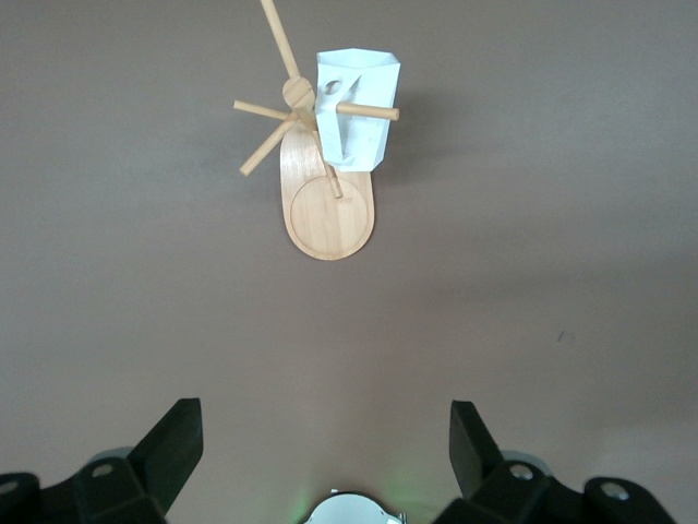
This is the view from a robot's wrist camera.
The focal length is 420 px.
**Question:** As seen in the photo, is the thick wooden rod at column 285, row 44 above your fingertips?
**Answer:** yes

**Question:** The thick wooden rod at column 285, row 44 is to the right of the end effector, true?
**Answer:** no

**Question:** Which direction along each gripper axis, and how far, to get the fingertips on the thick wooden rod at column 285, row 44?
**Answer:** 5.2 centimetres to the left, 24.6 centimetres up and 24.3 centimetres forward

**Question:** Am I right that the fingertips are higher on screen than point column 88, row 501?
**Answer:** yes

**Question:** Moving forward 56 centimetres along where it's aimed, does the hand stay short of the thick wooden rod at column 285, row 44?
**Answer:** no

